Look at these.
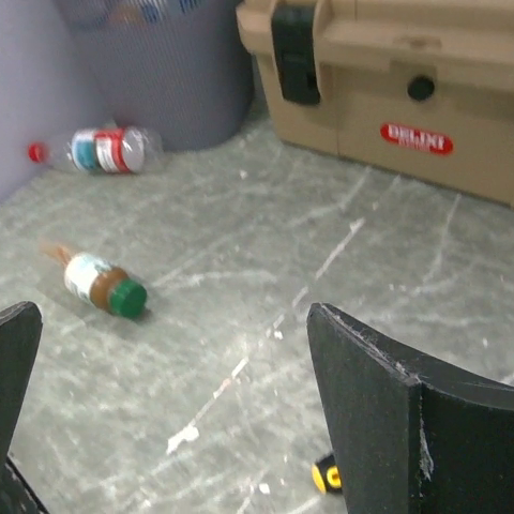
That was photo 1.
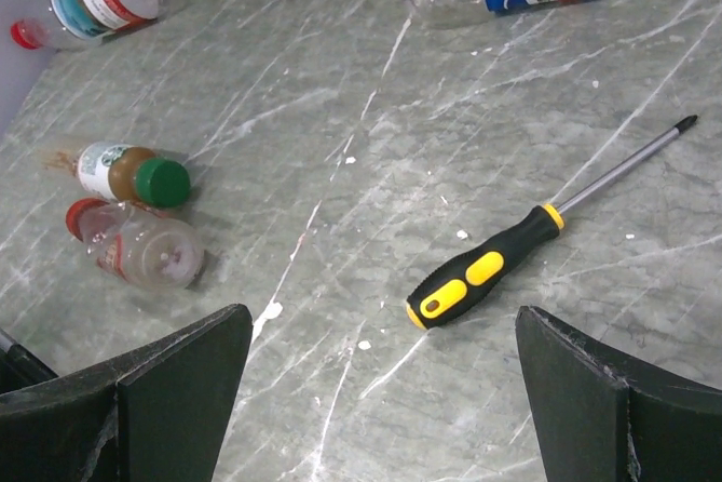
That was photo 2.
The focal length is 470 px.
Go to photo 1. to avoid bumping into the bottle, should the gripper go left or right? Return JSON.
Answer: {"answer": "right"}
